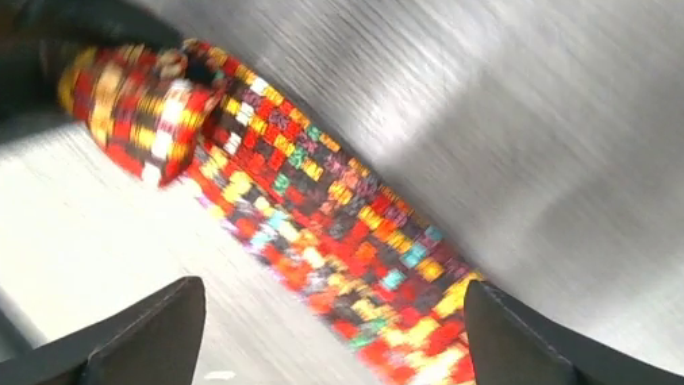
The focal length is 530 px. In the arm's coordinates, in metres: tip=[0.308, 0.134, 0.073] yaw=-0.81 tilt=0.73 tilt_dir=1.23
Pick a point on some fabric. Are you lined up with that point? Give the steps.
Fabric: pixel (373, 269)
Spot straight below the gripper: (390, 244)
Gap right in the picture ≈ -0.007 m
Gap up in the picture ≈ -0.011 m
Picture right, in the arm's axes = (cos(yaw), sin(yaw)) = (cos(-0.81), sin(-0.81)) = (0.689, -0.724)
Picture up, in the arm's axes = (-sin(yaw), cos(yaw)) = (0.724, 0.689)
Move = gap right × picture right + gap up × picture up = -0.007 × (0.689, -0.724) + (-0.011) × (0.724, 0.689) = (-0.013, -0.003) m
Goal = tip + move = (0.308, 0.134) + (-0.013, -0.003) = (0.295, 0.131) m
Length of the move = √((-0.013)² + (-0.003)²) = 0.013 m
Lined up (within 0.02 m)? 0.013 < 0.02, so yes
